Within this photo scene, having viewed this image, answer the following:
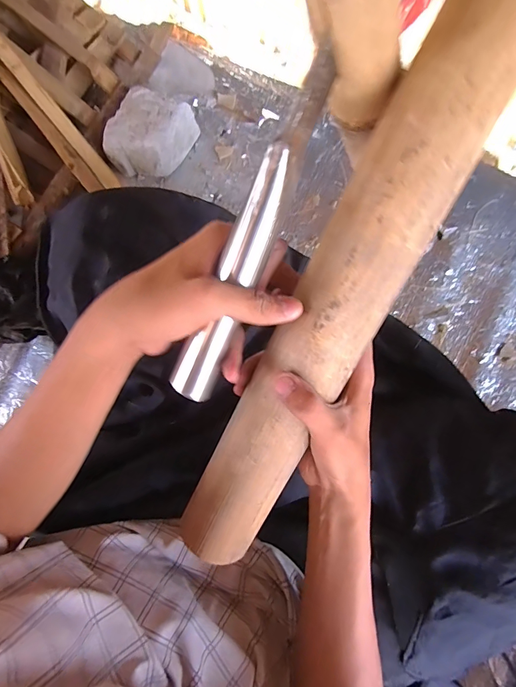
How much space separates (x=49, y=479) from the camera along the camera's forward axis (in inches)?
12.82

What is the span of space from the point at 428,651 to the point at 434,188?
0.439 meters

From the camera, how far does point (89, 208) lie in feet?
1.420

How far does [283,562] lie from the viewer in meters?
0.409

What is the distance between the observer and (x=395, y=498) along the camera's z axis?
1.379 feet

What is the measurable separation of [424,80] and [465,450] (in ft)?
1.230

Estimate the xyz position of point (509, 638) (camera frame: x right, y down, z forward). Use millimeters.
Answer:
(258, 303, 391)

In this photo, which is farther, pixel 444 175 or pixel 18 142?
pixel 18 142

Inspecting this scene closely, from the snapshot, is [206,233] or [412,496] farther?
[412,496]

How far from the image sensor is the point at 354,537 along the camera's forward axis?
310 millimetres

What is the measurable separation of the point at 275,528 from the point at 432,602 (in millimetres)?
172

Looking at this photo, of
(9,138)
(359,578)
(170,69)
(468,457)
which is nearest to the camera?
(359,578)

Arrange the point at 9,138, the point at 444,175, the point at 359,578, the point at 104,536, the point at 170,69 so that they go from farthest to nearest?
the point at 170,69 > the point at 9,138 > the point at 104,536 > the point at 359,578 > the point at 444,175

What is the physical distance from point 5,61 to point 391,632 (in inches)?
36.37

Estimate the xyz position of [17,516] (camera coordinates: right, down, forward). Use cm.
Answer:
(-21.1, 15.2, 33.4)

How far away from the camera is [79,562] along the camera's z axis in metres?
0.349

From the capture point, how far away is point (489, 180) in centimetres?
67.7

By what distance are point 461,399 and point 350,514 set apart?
27.1 cm

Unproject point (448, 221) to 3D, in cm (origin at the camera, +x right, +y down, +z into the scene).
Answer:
(33.2, -21.4, 66.5)

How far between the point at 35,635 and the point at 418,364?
493mm

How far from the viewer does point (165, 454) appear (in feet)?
1.378

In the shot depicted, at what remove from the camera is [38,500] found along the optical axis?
339 mm

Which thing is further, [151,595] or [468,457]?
[468,457]
